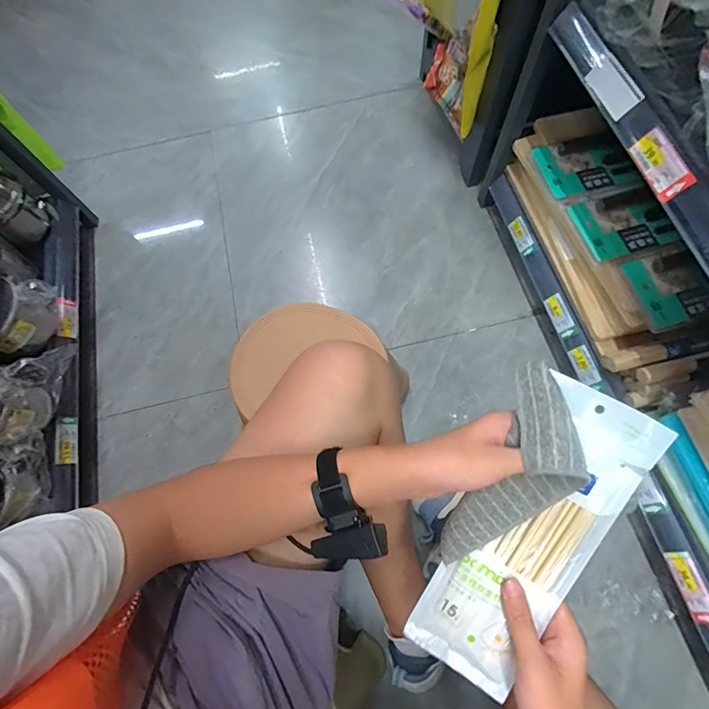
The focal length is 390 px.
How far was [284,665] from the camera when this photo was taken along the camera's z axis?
16.15 inches

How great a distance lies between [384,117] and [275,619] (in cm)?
118.3

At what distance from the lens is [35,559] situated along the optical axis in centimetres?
26.1

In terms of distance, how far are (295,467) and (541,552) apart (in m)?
0.24

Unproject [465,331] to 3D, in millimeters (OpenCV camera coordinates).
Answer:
(247, -51, 879)

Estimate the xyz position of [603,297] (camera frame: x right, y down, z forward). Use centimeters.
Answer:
(45.1, -10.3, 71.5)

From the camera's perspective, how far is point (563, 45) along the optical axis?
602 millimetres

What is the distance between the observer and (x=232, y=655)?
37.3cm

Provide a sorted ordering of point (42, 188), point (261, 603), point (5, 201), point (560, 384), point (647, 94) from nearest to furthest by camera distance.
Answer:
point (560, 384), point (261, 603), point (647, 94), point (5, 201), point (42, 188)

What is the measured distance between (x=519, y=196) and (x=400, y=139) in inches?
15.75

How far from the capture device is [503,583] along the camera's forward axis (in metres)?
0.36

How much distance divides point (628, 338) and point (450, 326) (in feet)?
1.08

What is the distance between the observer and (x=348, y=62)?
1.16m

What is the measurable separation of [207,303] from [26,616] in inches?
28.87

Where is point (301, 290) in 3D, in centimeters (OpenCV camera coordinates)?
(-12.2, -14.7, 90.4)

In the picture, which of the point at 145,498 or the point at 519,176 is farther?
the point at 519,176

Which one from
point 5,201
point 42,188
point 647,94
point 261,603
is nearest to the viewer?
point 261,603

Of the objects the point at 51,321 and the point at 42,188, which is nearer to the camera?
the point at 51,321

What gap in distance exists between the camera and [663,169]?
1.626 ft

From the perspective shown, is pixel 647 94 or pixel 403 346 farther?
pixel 403 346

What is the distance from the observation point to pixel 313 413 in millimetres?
431

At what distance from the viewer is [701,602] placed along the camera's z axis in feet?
2.01

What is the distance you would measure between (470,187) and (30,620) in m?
1.07
